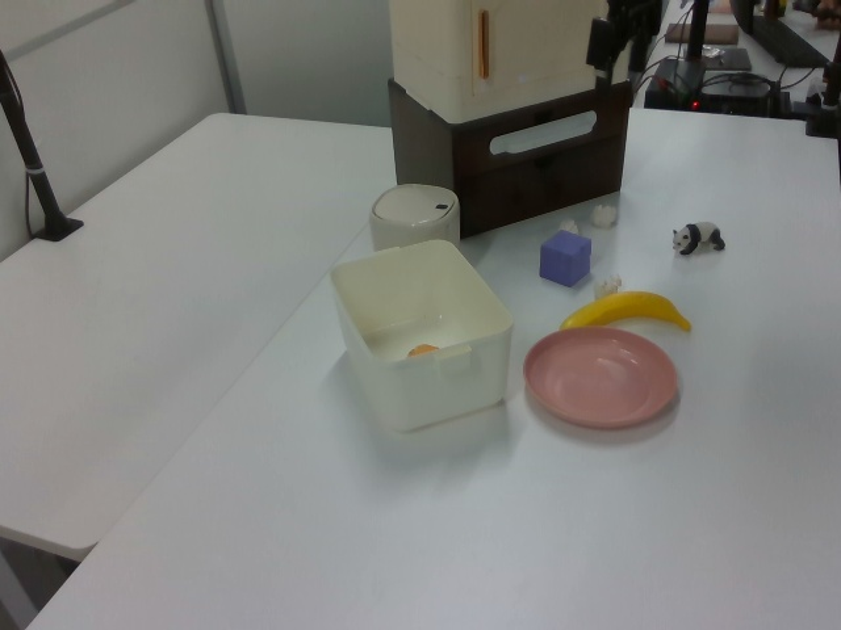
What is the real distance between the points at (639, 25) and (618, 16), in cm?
5.9
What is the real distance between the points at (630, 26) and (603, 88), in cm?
8.2
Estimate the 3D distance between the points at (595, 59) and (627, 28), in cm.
5.7
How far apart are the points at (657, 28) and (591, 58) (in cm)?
13.9
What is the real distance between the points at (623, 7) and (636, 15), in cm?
4.4
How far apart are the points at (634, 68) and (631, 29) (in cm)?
10.5
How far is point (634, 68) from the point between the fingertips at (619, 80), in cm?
4.3
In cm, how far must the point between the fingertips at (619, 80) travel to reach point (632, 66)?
4.3
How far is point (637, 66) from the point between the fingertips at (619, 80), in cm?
4.3
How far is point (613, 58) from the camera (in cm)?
104.1
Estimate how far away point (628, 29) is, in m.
1.032
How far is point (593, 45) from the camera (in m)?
1.024
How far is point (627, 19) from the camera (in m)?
1.030
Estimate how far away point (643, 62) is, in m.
1.116
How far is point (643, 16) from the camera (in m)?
1.045
